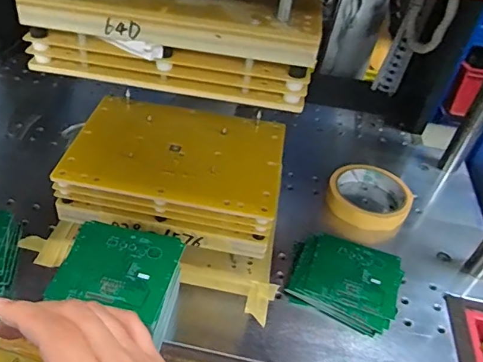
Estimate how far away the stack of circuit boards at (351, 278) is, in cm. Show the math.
Endpoints: (291, 266), (397, 300)
Actual span ~ 10.9 cm
Span in pixels = sqrt((397 - 291)**2 + (300 - 266)**2) = 111 px
Focal length ~ 460 px
Depth = focal length * actual span / span in pixels = 460 * 10.9 / 111 = 45.2 cm
